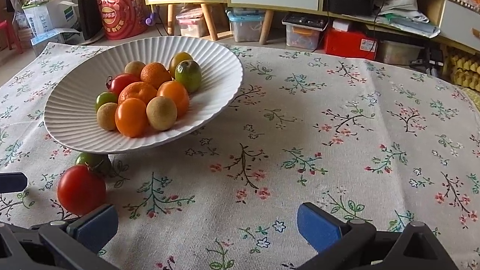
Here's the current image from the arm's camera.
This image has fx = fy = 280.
### Which is farther away in this picture, the red tomato at <82, 189> or the ribbed white ceramic plate?
Options: the red tomato | the ribbed white ceramic plate
the ribbed white ceramic plate

### The olive-yellow round fruit at <160, 110> width?
Options: 0.8 cm | 2.6 cm | 4.6 cm | 1.4 cm
2.6 cm

### Where along the depth axis is the olive-yellow round fruit at <160, 110>, counting from the camera?
Options: 79.6 cm | 42.0 cm | 22.1 cm | 150.9 cm
22.1 cm

### In three-dimensional space, how far apart are the olive-yellow round fruit at <160, 110> and the red tomato at <82, 189>?
Options: 1.9 cm | 8.8 cm | 3.1 cm | 5.2 cm
8.8 cm

